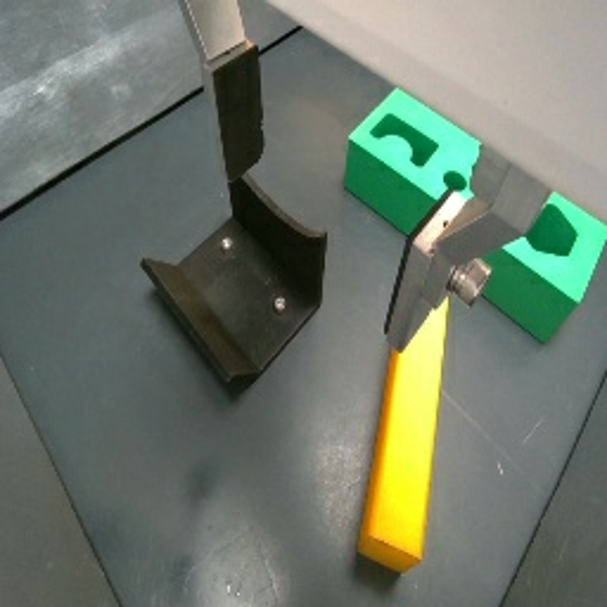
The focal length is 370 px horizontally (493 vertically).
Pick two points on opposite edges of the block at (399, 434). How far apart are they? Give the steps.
Real size: about 3.5 cm
Opposite edges: (378, 432), (432, 438)
Apparent size = sqrt((432 - 378)^2 + (438 - 432)^2) = 54 px
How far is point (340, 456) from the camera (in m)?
0.285
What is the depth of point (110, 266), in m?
0.361
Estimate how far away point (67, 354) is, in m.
0.320
